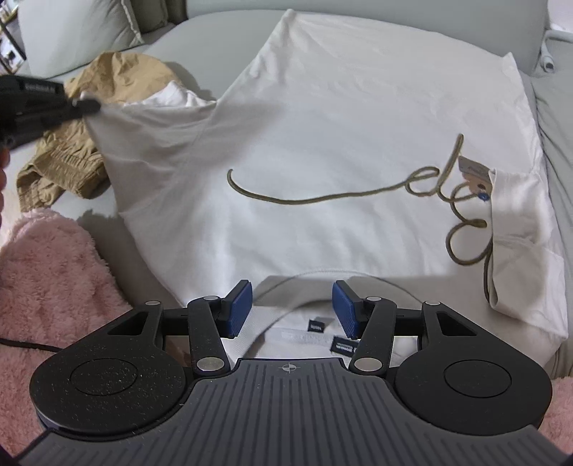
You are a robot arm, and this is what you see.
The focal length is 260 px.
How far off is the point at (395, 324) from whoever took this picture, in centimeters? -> 7.7 cm
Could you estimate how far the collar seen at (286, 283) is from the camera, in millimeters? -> 183 mm
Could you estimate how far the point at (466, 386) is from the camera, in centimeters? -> 4.5 cm
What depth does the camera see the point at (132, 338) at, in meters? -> 0.062 m
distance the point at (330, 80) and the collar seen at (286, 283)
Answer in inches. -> 10.3 in
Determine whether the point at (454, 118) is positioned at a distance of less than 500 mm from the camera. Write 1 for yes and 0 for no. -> 1
